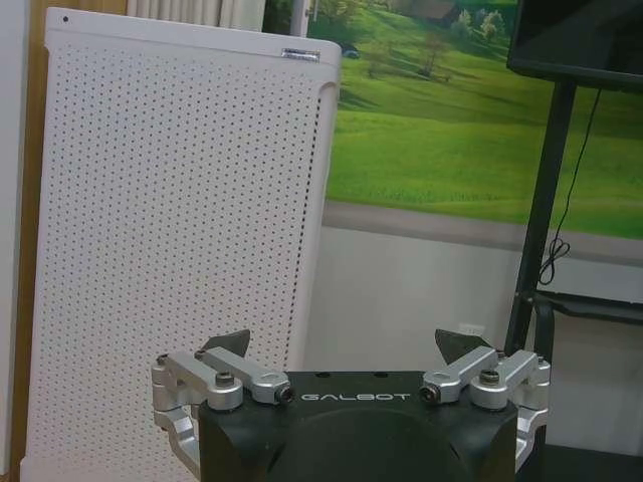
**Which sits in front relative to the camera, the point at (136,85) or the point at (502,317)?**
the point at (136,85)

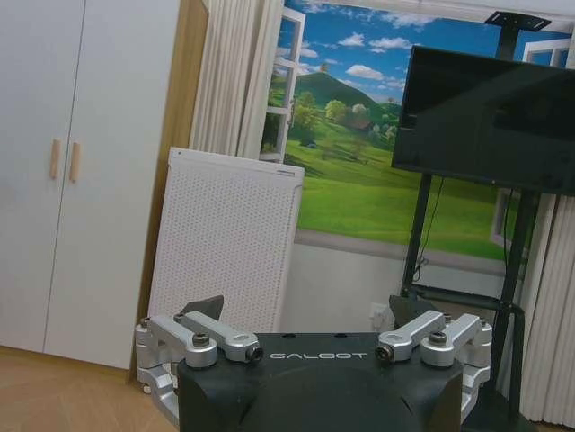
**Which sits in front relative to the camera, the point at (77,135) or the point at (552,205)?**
the point at (77,135)

